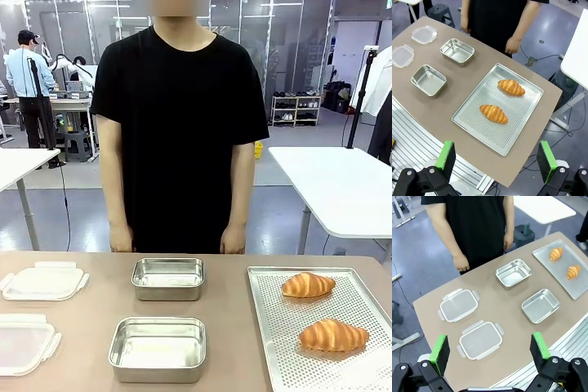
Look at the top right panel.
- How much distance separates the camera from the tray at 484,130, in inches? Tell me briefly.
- The range from the camera to the tray at 484,130 is 26.6 in.
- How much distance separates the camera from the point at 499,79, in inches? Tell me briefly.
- The point at 499,79 lies at roughly 31.0 in from the camera.
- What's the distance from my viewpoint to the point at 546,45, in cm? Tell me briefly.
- The point at 546,45 is at a depth of 213.9 cm.
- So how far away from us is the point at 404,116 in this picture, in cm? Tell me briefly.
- The distance from the camera to the point at 404,116 is 82.1 cm.
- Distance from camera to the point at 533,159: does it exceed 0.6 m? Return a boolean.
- True
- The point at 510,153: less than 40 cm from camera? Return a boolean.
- False
